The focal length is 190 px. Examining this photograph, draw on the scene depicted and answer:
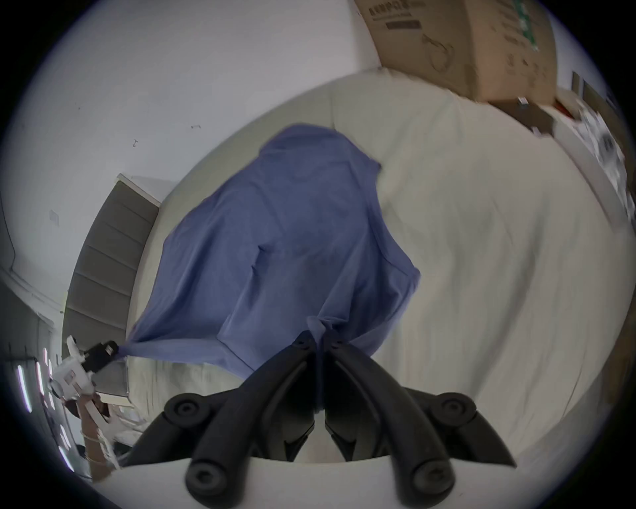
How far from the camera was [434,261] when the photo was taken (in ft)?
0.57

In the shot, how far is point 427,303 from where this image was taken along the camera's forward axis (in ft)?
0.53

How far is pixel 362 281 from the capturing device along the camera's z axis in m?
0.18

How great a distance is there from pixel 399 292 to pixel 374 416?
140 millimetres

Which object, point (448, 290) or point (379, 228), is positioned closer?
point (448, 290)

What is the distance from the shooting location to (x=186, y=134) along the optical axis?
0.68 metres

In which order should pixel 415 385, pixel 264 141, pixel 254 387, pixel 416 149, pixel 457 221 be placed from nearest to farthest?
1. pixel 254 387
2. pixel 415 385
3. pixel 457 221
4. pixel 416 149
5. pixel 264 141

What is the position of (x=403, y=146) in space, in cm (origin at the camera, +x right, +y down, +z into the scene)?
(14.3, -18.0, 25.9)

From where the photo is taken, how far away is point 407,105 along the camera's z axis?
1.022 ft

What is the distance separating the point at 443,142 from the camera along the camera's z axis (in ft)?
0.76

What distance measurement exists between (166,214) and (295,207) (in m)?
0.82

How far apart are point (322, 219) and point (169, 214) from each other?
794 mm

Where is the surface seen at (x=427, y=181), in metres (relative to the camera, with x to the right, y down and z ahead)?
(0.149, -0.100, 0.216)

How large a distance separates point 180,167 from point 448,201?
122.6 cm

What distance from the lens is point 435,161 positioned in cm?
22.4

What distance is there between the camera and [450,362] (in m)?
0.13

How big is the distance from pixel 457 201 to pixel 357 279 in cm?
16.3

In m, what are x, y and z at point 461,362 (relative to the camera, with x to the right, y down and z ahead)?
(0.134, 0.100, 0.123)

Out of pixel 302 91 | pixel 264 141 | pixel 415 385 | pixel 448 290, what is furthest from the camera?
pixel 302 91

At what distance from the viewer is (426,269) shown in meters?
0.18

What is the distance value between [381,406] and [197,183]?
829 millimetres

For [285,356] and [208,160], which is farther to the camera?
[208,160]

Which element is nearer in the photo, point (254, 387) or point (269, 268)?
point (254, 387)
